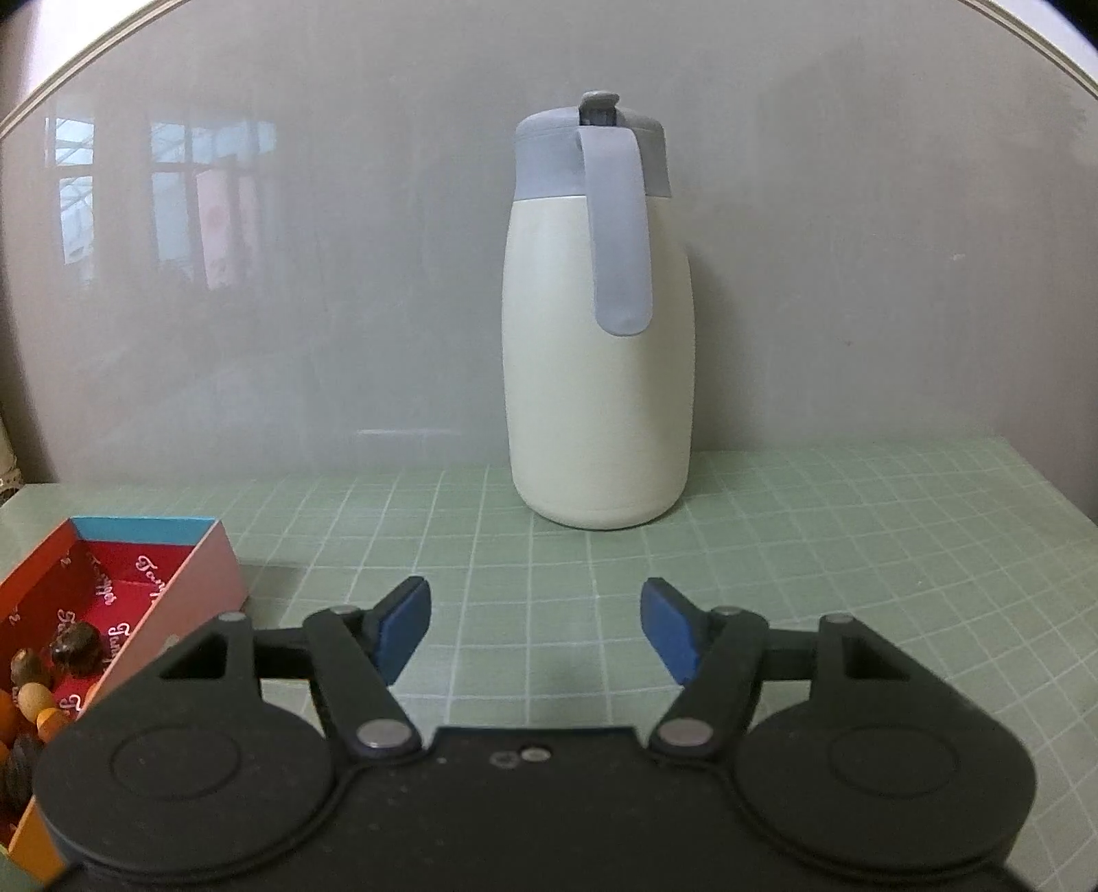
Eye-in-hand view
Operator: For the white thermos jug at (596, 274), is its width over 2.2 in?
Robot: yep
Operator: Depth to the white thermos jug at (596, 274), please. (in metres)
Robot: It's 0.220 m away.
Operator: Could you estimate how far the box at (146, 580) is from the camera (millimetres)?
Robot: 283 mm or so.
